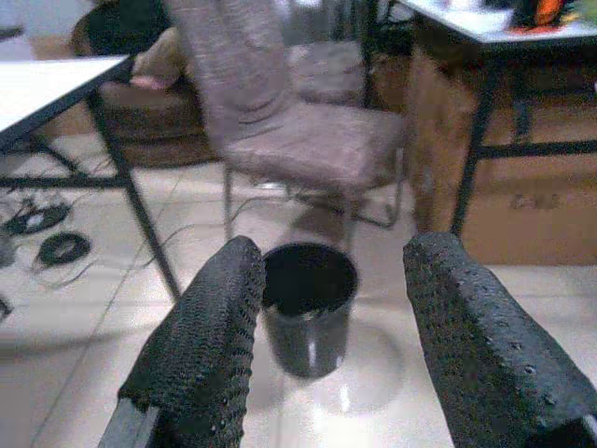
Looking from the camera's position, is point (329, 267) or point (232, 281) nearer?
point (232, 281)

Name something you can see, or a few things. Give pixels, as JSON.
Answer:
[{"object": "bin", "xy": [308, 303]}]

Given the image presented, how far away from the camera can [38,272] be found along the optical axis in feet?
4.213

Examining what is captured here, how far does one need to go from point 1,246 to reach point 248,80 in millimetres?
1026

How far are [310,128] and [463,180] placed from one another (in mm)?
441

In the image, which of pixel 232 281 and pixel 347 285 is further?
pixel 347 285

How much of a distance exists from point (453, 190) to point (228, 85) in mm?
661

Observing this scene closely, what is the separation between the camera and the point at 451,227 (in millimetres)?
892

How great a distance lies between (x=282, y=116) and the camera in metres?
1.160

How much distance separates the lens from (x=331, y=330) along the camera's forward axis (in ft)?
2.670

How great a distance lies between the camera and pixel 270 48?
113.1cm

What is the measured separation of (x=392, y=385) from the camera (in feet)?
2.951

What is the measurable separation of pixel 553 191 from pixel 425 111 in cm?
45.2

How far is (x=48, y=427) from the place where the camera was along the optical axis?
0.876 m

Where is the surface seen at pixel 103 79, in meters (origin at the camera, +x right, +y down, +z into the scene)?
(-0.349, -0.249, 0.665)

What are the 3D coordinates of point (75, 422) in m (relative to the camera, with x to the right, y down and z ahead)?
(-0.528, 0.466, 0.881)

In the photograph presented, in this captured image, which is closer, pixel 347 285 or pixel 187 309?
pixel 187 309

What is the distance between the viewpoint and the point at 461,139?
0.929 m
